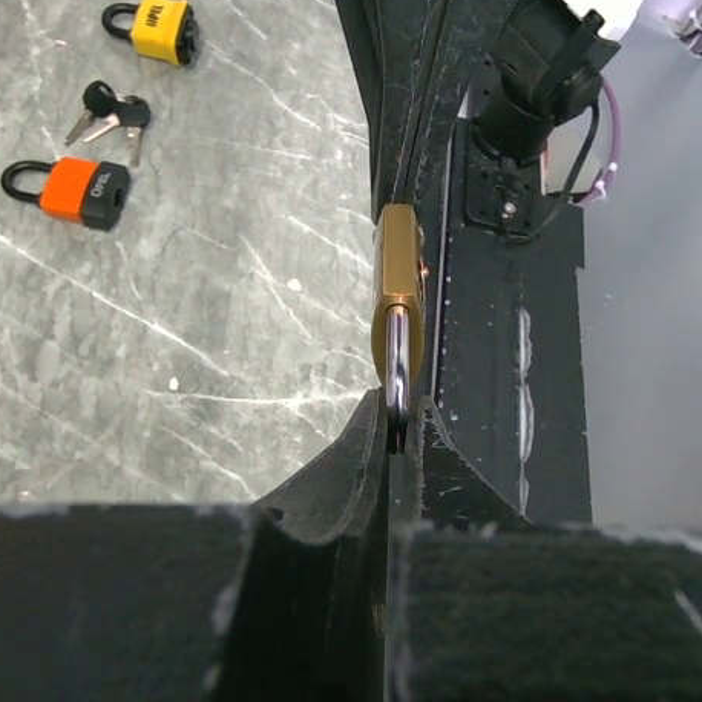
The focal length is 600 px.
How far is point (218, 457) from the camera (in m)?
0.366
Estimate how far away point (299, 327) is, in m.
0.417
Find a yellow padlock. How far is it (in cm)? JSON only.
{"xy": [157, 28], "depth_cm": 45.4}
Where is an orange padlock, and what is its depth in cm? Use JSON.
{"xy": [82, 190], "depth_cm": 38.6}
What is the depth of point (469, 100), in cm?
54.6
